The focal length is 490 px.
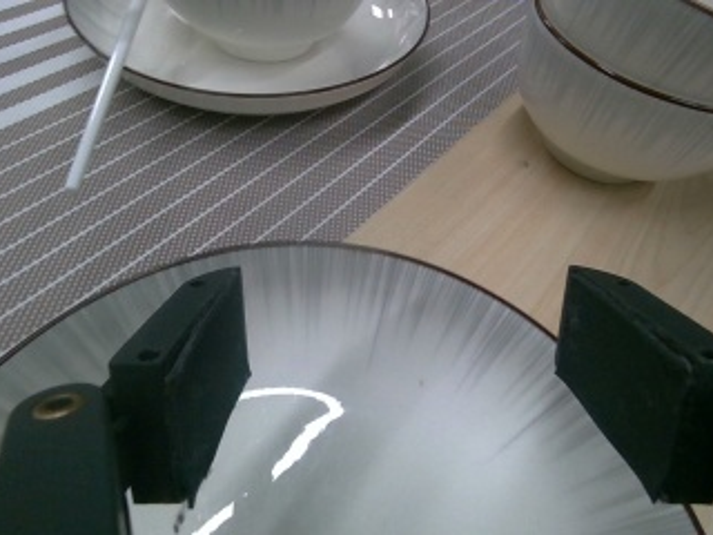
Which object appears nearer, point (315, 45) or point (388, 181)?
point (388, 181)

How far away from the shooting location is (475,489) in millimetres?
137

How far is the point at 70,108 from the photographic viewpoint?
0.744ft

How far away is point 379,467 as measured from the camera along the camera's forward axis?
14.2cm

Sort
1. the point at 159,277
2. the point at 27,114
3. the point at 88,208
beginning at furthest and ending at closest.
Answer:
the point at 27,114 > the point at 88,208 > the point at 159,277

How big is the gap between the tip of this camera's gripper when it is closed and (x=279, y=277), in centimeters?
4.6

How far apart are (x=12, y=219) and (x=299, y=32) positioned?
142 mm

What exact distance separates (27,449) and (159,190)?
0.164 m

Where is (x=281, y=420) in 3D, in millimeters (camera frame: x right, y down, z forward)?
(-22, 46, 145)

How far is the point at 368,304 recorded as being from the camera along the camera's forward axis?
14.9cm

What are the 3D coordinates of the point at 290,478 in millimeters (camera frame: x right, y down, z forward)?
(-19, 60, 138)

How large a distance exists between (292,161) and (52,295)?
111 millimetres

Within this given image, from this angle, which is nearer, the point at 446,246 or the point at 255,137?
the point at 446,246

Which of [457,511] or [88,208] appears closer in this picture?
[457,511]

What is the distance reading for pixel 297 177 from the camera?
0.712 ft

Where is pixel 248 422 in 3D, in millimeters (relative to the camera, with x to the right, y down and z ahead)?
(-32, 46, 143)

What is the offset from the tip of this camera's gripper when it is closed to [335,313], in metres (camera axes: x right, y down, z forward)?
(-0.016, 0.007, 0.037)

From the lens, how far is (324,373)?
0.151 metres

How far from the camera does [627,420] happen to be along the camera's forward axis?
0.255 feet

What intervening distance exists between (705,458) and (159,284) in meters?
0.122

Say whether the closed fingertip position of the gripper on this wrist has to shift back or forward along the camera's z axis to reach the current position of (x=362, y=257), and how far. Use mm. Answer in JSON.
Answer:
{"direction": "forward", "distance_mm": 31}

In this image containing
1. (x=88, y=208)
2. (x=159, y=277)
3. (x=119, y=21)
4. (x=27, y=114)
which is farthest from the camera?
(x=119, y=21)

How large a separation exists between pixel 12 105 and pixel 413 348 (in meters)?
0.218

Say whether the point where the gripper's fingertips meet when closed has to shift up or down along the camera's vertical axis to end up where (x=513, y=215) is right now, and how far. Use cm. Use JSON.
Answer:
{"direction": "up", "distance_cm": 3.1}

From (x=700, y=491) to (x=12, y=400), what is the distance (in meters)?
0.141

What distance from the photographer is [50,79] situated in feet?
0.779

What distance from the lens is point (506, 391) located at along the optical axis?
0.140m
